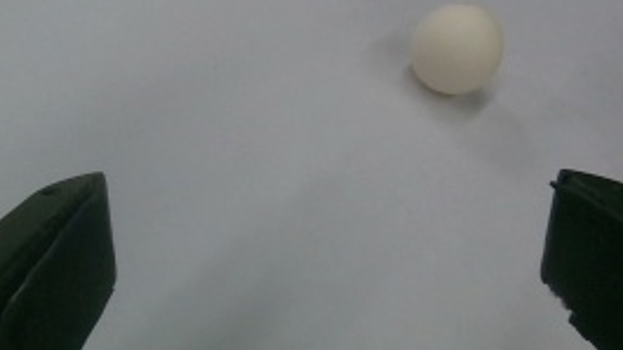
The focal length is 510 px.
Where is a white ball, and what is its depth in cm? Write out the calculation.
Location: (459, 34)
Edges: (412, 49), (501, 49)
Size in pixels = 501 - 412 = 89 px
True size ≈ 3.7 cm
Depth = focal length · true size / size in pixels = 510 · 3.7 / 89 = 21.2 cm
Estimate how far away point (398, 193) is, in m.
0.20
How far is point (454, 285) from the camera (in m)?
0.18
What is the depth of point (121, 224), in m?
0.17
